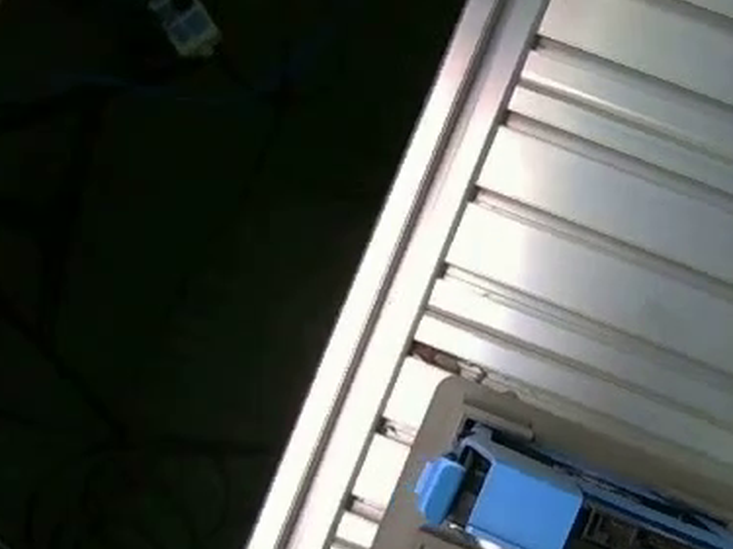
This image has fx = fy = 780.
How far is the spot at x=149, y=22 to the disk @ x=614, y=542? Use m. 1.3
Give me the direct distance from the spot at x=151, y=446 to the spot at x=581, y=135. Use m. 1.0
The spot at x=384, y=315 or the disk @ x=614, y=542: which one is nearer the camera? disk @ x=614, y=542
